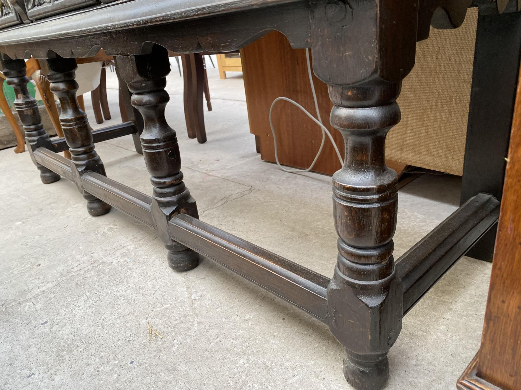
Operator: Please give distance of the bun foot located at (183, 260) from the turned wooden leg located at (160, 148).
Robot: 0.27 m.
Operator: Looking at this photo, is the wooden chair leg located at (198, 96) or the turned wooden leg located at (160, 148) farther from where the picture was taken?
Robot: The wooden chair leg.
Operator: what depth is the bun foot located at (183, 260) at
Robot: 1.33 m.
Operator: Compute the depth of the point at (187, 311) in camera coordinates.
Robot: 1.20 m.
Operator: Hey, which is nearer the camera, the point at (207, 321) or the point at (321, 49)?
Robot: The point at (321, 49).
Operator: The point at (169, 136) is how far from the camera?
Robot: 1.26 m.
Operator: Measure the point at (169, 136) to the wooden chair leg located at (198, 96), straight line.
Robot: 1.10 m.
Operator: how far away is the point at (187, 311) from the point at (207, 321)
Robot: 0.06 m.
